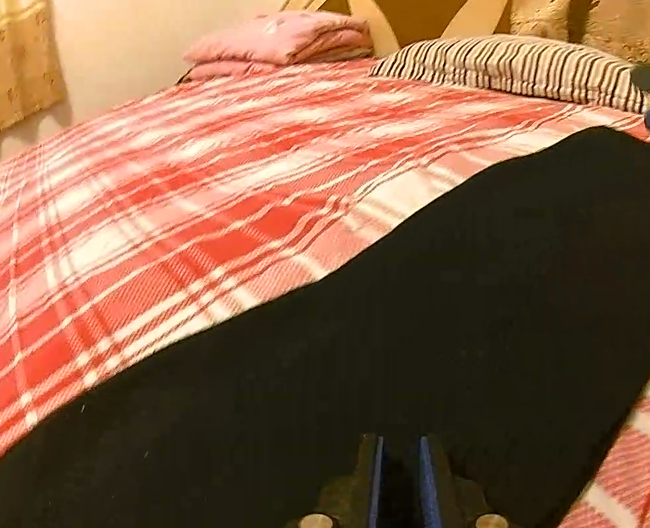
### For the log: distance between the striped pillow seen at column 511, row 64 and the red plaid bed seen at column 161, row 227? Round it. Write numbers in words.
sixty-seven centimetres

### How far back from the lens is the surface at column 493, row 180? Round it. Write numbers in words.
twenty centimetres

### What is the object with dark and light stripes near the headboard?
A pillow

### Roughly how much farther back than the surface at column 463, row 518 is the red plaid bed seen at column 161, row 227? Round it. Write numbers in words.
twenty-two centimetres

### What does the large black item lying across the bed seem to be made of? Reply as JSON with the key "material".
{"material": "fabric"}

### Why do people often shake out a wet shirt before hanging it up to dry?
Shaking it out helps remove wrinkles so that it dries smoother.

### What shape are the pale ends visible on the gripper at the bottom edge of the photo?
They look round.

